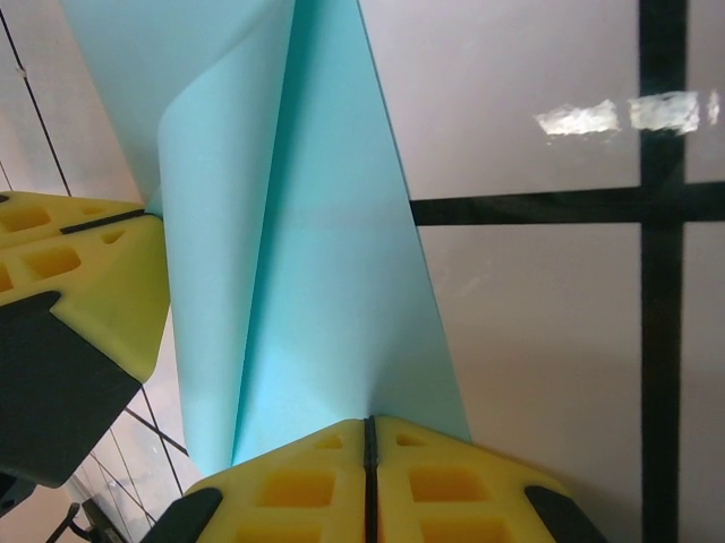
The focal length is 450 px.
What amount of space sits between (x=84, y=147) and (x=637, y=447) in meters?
0.172

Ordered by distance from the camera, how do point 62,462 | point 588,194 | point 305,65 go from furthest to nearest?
1. point 62,462
2. point 305,65
3. point 588,194

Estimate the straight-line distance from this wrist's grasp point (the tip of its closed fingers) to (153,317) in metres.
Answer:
0.064

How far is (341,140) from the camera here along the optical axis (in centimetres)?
7.3

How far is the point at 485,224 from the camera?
0.061 meters

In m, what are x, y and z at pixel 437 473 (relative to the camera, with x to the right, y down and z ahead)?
(0.012, 0.031, 0.070)

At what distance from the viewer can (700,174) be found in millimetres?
43

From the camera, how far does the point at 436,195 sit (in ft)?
0.211

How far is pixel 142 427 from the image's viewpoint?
0.229 metres

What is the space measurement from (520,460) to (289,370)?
5.8 cm

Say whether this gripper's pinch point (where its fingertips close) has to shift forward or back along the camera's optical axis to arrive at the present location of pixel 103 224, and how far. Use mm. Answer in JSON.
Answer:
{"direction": "forward", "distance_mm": 19}

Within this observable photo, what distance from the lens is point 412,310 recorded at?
75 millimetres

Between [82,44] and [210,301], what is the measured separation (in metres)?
0.089

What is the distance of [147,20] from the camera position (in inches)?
3.87

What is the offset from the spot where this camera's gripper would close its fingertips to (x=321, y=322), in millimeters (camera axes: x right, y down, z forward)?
(-11, -25, 1)

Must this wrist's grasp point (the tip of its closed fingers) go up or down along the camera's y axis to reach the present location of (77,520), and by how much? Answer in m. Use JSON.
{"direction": "down", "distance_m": 0.230}

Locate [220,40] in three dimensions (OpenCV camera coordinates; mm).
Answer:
(-27, -45, 84)

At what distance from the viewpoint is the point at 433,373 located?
0.077 m

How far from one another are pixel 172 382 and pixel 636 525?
0.158 metres

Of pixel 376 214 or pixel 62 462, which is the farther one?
pixel 62 462

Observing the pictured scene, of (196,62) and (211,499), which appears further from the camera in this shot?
(196,62)

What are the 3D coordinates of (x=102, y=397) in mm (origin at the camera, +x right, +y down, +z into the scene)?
(-62, 29, 105)

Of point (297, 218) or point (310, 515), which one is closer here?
point (310, 515)

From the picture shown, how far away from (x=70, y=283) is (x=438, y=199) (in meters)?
0.078

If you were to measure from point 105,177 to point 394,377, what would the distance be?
0.121m

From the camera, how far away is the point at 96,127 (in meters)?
0.137

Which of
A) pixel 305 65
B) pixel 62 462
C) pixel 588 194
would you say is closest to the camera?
pixel 588 194
